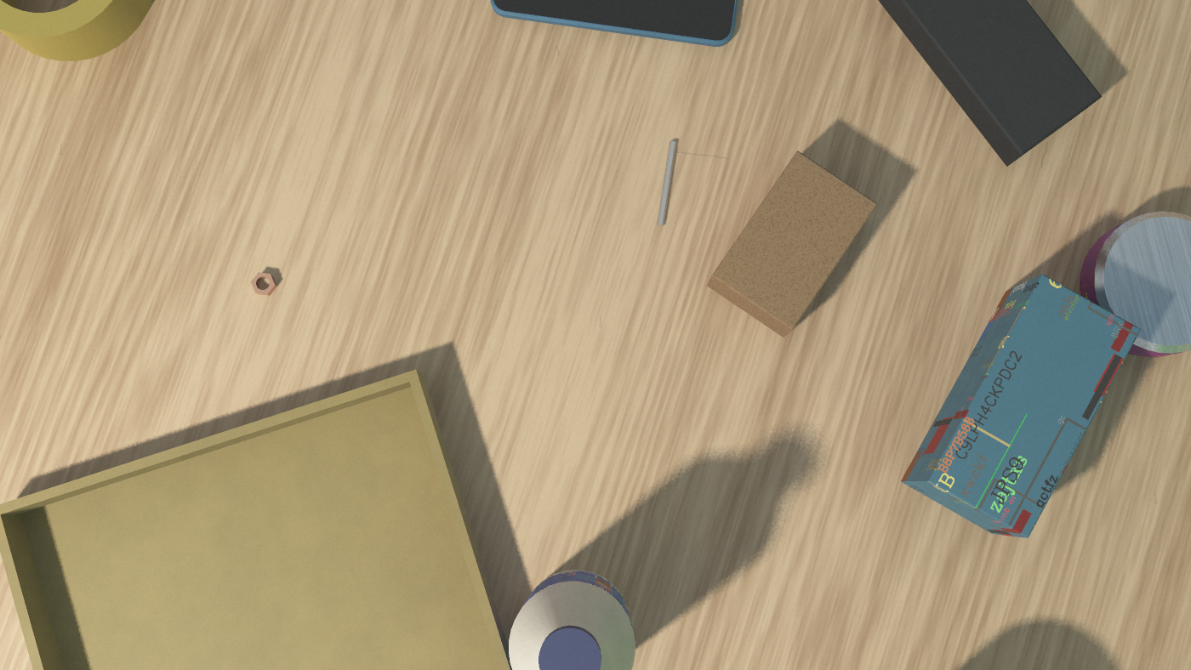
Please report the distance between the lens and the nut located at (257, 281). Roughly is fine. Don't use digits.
eighty-six centimetres
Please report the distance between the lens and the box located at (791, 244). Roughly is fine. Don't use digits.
eighty-two centimetres
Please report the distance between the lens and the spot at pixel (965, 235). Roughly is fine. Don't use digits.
eighty-seven centimetres
